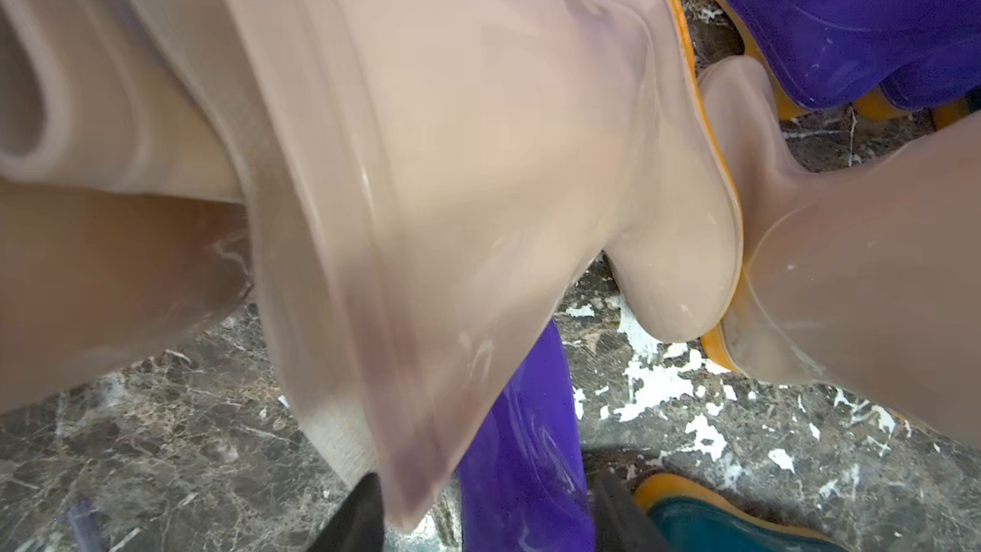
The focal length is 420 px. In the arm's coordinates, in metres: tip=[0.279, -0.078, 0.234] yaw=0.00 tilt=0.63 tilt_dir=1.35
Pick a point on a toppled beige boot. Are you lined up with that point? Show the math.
Toppled beige boot: pixel (453, 108)
Spot straight below the gripper: (440, 374)
Error right in the image: about -0.010 m, after correcting for the viewing angle (in raw pixels, the point is right of the landing spot)
Error up in the image: about 0.081 m
Image right, in the arm's axes = (cos(yaw), sin(yaw)) = (cos(0.00), sin(0.00)) = (1.000, 0.000)
Image up, in the arm's axes = (-sin(yaw), cos(yaw)) = (0.000, 1.000)
Move = error right * image right + error up * image up = -0.010 * (1.000, 0.000) + 0.081 * (0.000, 1.000) = (-0.010, 0.081) m
New position = tip + move = (0.279, -0.078) + (-0.010, 0.081) = (0.269, 0.003) m
Length of the move = sqrt((-0.010)^2 + 0.081^2) = 0.082 m
Lined up (within 0.02 m)? 0.082 >= 0.02, so no
